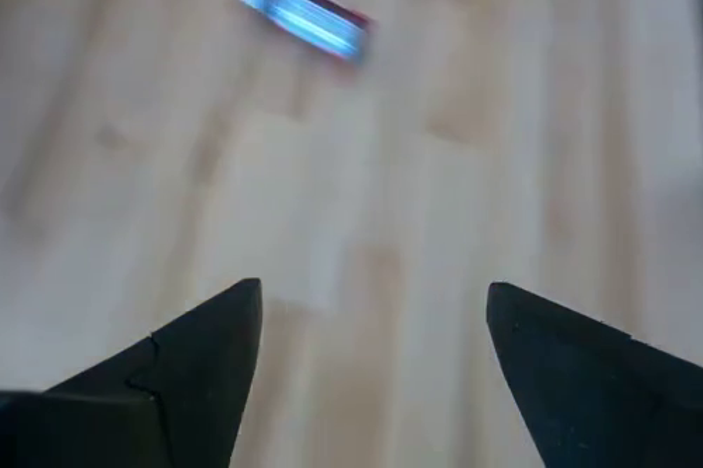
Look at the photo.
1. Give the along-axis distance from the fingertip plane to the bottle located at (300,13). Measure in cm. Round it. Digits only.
25
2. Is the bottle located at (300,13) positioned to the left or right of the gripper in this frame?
left
